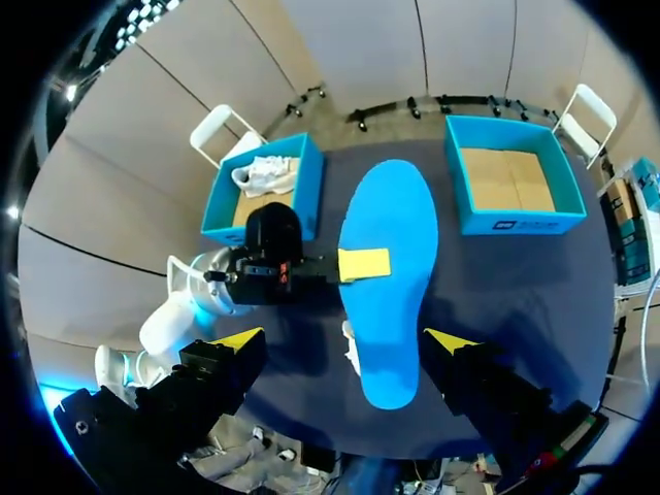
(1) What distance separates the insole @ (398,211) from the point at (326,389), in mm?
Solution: 534 millimeters
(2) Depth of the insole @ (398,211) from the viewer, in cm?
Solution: 18.0 centimeters
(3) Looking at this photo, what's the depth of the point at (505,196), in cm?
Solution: 48.5 centimeters
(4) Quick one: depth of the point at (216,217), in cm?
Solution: 66.5 centimeters
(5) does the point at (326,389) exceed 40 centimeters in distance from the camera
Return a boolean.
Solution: true
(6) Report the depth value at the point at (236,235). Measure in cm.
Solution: 60.9 centimeters
